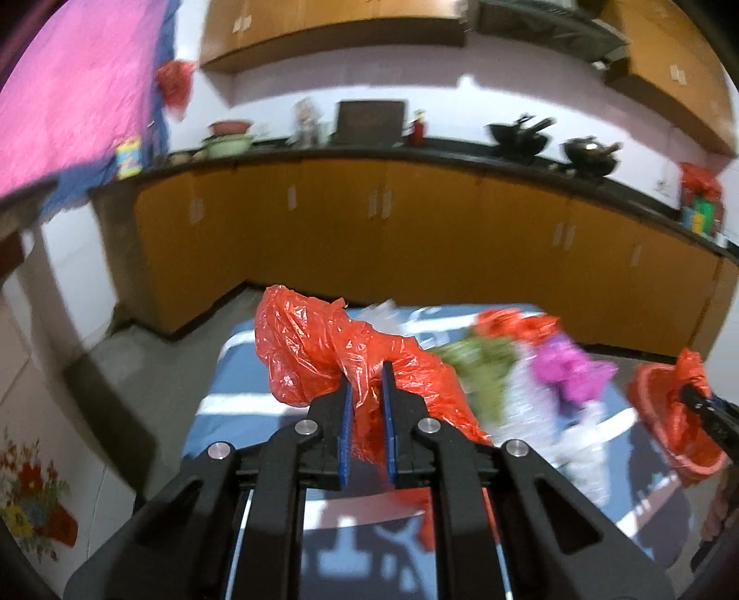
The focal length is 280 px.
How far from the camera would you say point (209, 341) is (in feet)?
3.82

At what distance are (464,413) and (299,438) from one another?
0.07 meters

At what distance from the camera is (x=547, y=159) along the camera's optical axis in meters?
1.22

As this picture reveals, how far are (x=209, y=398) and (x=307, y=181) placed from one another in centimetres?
106.9

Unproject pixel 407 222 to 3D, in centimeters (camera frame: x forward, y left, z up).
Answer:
(110.3, -15.3, 31.2)

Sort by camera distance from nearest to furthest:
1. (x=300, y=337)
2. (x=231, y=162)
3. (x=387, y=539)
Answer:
(x=300, y=337) → (x=387, y=539) → (x=231, y=162)

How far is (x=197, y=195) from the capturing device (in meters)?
1.04

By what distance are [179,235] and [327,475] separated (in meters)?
1.28

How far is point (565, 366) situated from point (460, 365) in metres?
0.19

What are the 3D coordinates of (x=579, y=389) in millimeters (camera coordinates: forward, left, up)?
(255, -247, -105)

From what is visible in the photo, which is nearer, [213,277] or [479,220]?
[479,220]

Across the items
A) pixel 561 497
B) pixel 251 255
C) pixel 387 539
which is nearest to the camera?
pixel 561 497

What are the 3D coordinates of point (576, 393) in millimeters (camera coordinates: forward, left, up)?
(254, -240, -108)

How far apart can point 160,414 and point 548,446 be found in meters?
1.13

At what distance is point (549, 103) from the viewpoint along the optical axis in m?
1.06

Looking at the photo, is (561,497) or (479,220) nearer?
(561,497)

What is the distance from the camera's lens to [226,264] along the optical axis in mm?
1325

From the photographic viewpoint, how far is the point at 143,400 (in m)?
0.81

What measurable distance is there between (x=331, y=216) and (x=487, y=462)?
1.21 metres

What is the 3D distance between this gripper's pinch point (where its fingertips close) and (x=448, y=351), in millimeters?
93

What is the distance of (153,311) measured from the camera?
102.9 cm

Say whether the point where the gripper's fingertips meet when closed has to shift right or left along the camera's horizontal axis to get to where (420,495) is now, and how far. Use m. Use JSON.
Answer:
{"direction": "right", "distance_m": 0.045}

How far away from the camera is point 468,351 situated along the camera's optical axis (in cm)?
19.9

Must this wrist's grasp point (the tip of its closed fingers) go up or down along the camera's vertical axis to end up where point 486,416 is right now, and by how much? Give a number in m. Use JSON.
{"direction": "down", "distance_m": 0.055}

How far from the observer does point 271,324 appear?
0.453ft

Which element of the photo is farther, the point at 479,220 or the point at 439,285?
the point at 439,285

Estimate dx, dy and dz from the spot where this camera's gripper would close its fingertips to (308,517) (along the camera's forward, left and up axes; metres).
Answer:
(0.051, 0.050, -0.145)
